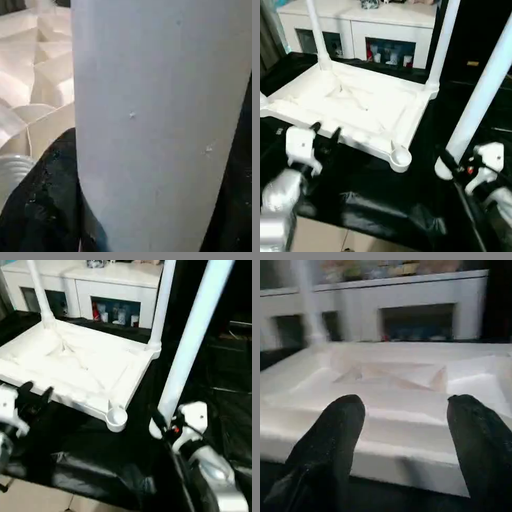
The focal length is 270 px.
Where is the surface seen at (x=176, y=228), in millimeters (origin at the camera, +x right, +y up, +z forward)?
(13, -27, 71)

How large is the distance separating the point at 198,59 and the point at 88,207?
0.05 m

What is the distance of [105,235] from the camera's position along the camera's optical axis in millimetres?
75

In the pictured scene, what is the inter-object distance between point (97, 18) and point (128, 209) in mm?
46

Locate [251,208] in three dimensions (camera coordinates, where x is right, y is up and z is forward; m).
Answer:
(0.031, -0.020, 0.067)

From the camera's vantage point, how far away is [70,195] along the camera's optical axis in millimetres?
71

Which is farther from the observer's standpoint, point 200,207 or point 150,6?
point 200,207

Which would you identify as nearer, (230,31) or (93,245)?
(230,31)

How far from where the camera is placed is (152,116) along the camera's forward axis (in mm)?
57

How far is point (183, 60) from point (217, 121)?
0.02 m

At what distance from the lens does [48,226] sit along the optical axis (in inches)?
2.40

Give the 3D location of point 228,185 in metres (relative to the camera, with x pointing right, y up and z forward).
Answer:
(0.028, -0.016, 0.074)

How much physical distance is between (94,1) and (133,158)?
3.5 cm

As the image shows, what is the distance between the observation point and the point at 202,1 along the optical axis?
0.05 m

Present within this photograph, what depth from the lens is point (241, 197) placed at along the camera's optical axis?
7.0cm

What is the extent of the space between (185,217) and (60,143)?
1.71 inches

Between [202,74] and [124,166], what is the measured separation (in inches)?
1.06

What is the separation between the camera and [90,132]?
6.6 cm

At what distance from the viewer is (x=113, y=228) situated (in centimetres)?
7.2

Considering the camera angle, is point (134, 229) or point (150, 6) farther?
point (134, 229)

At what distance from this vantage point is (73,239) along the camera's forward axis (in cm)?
7.0
